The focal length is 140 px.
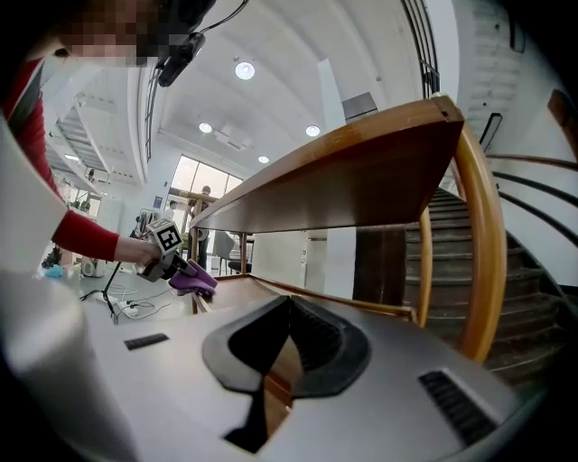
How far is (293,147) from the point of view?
461.5 centimetres

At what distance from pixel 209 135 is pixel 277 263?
531.9 cm

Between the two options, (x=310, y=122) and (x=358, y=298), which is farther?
(x=310, y=122)

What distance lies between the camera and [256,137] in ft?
13.54

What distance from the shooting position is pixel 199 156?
13.152ft

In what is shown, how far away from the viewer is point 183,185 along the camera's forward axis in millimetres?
3724

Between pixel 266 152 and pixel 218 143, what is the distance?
1832 mm

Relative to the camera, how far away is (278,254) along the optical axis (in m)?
0.68

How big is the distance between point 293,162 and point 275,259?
0.61 m

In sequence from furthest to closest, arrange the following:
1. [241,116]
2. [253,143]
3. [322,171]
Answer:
[253,143]
[241,116]
[322,171]

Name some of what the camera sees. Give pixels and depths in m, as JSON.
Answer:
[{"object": "cloth", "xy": [193, 281], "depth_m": 0.350}]

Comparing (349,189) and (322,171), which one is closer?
(322,171)

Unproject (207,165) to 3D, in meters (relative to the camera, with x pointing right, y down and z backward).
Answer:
(-3.170, -2.420, -4.350)

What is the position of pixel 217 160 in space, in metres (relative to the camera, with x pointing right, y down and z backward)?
(-2.878, -2.697, -4.532)

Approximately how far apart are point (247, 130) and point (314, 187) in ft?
16.92

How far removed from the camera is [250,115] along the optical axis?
3.39m

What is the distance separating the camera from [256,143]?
4323mm

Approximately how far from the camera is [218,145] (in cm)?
411.1
